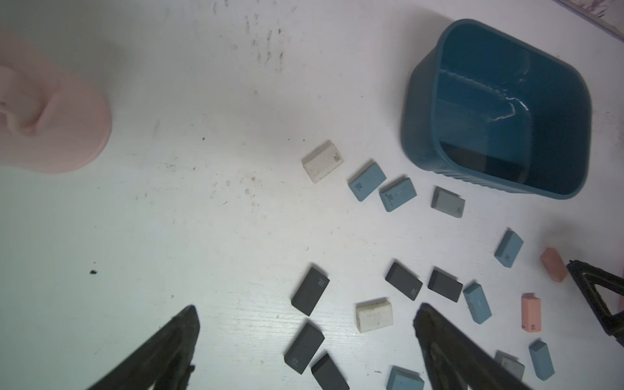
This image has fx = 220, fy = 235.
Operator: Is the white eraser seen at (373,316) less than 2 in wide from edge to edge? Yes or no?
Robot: yes
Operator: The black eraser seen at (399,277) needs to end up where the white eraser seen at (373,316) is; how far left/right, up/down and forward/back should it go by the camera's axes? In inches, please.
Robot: left: 1.4, down: 1.6, back: 0.4
